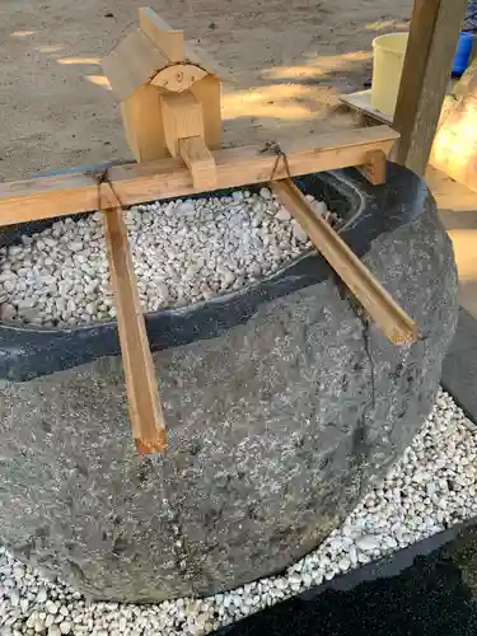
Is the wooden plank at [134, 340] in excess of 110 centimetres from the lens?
Yes.
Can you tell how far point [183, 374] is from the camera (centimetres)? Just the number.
184.5
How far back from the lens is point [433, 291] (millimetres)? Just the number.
2174
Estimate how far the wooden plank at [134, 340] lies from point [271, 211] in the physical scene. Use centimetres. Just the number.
78.8
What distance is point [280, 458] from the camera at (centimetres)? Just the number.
198.3
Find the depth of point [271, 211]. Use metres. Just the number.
2.445
